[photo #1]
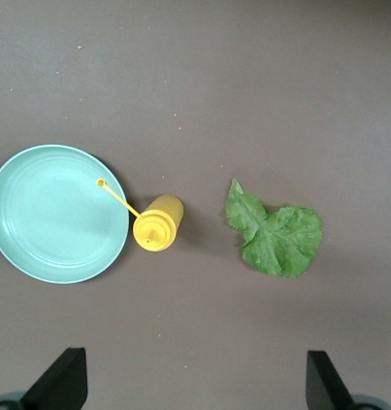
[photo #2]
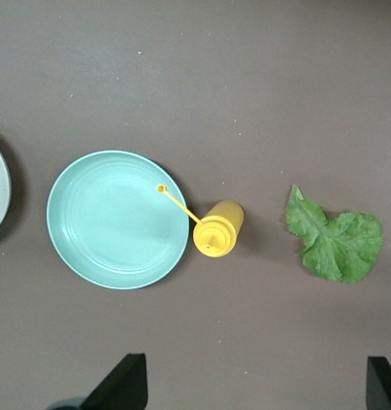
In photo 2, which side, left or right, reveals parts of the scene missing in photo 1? left
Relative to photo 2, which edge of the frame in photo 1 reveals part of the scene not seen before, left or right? right
